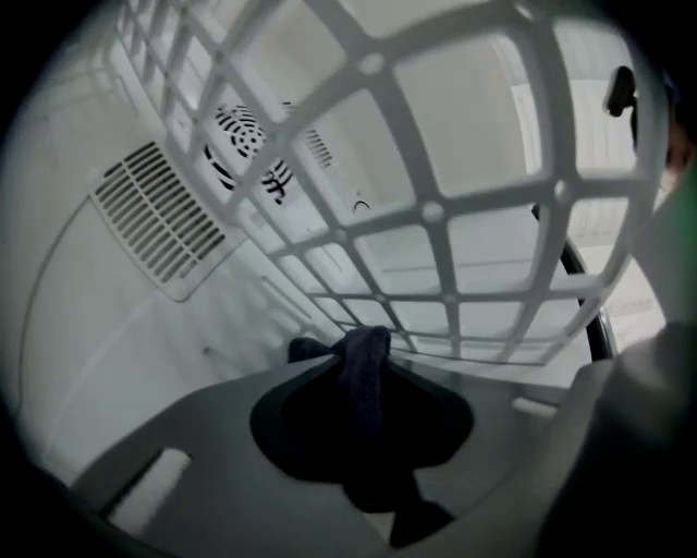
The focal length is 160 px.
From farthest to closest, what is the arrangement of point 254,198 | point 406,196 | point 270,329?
point 406,196 → point 270,329 → point 254,198

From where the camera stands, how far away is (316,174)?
4.0 centimetres

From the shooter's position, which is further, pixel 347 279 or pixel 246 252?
pixel 347 279

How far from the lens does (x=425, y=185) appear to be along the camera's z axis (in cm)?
3.2

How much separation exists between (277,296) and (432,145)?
22.4 centimetres

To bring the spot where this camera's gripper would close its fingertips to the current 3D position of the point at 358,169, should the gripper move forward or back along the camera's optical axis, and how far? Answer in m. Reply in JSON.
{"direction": "forward", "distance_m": 0.084}

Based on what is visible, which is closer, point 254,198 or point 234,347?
point 254,198

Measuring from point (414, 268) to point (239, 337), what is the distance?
0.167 metres

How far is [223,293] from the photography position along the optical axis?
3.51 inches

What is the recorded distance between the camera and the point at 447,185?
0.570 ft

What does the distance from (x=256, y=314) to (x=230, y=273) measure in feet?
0.110

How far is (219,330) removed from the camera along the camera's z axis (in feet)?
0.277

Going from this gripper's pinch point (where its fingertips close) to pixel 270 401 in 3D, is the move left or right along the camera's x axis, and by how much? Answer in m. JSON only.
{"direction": "left", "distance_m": 0.040}

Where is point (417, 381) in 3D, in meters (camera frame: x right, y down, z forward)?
(0.030, 0.049, 0.066)

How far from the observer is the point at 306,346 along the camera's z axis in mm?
117

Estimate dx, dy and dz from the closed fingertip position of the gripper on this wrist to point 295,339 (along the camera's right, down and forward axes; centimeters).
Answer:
(-5.3, -0.3, 1.2)

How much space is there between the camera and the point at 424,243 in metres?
0.185

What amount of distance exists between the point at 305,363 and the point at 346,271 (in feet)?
0.328

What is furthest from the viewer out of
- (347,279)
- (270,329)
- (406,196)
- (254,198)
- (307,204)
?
(406,196)

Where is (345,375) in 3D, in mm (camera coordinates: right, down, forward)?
(-4, 59, 89)

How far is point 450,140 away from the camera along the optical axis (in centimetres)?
13.4

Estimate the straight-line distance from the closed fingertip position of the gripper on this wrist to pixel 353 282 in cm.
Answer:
7.9

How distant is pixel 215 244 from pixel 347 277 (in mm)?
119

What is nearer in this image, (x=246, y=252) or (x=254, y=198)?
(x=254, y=198)

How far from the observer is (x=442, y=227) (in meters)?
0.037

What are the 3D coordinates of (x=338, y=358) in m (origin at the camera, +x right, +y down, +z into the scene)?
(-0.009, 0.050, 0.095)

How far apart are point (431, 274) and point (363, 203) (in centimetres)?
12.0
